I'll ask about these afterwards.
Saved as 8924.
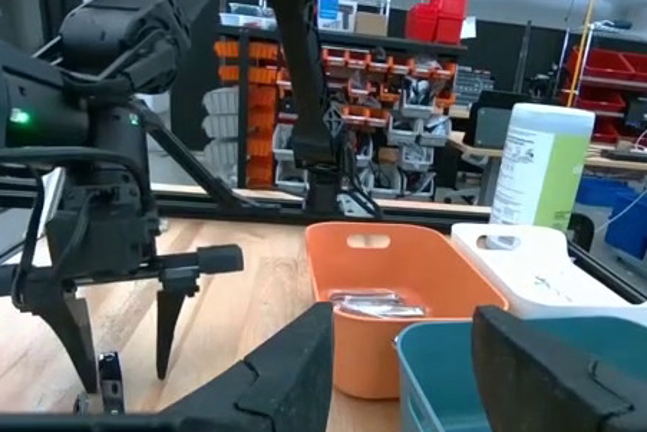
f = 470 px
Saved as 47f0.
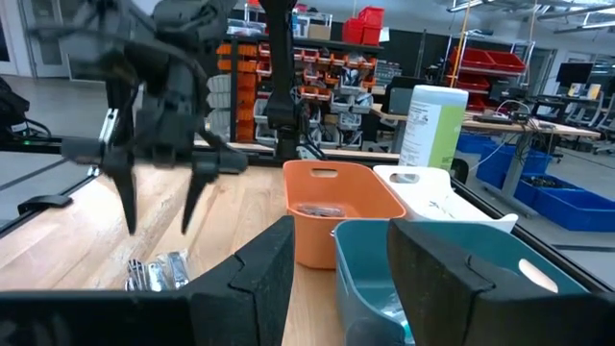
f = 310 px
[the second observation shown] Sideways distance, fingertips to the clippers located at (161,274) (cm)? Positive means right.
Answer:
-17.6
